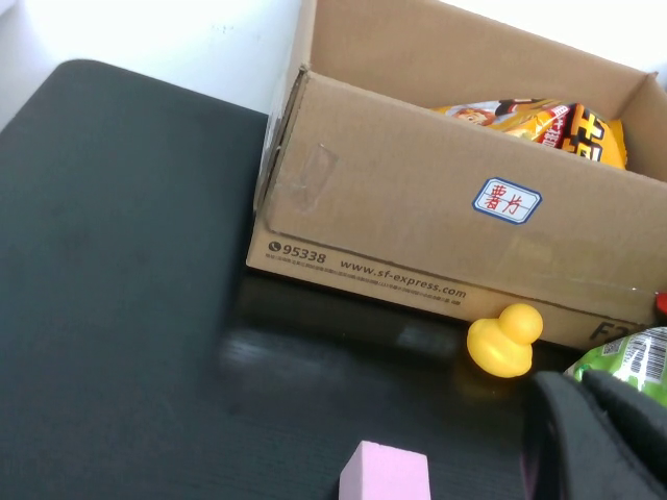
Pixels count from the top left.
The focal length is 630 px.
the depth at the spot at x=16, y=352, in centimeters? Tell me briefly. Looking through the camera, the spot at x=16, y=352 is about 34.1 centimeters away.
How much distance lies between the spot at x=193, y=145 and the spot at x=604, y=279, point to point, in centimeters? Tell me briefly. The spot at x=604, y=279 lies at a distance from the spot at x=193, y=145 of about 34.4 centimeters.
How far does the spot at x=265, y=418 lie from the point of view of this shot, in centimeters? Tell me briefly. The z-distance from the camera to the spot at x=265, y=418 is 37.0 centimeters.
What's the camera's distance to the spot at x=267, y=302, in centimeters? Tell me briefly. From the lens, the spot at x=267, y=302 is about 44.0 centimeters away.
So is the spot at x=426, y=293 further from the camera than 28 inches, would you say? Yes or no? No.
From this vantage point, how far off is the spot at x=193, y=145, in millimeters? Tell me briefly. From where the picture was taken, the spot at x=193, y=145 is about 545 millimeters away.
